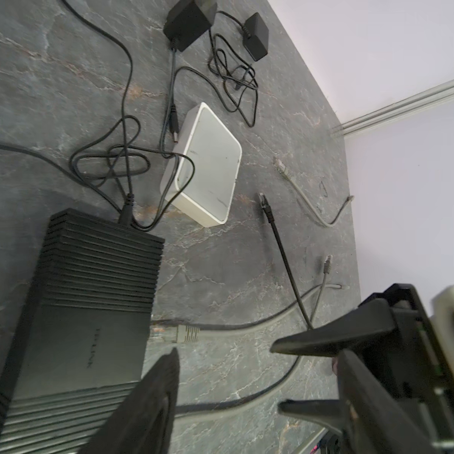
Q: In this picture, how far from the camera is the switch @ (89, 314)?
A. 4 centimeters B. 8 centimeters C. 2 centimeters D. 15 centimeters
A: D. 15 centimeters
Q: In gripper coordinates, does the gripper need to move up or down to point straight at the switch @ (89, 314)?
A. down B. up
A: A. down
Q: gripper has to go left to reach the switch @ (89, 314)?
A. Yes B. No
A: A. Yes
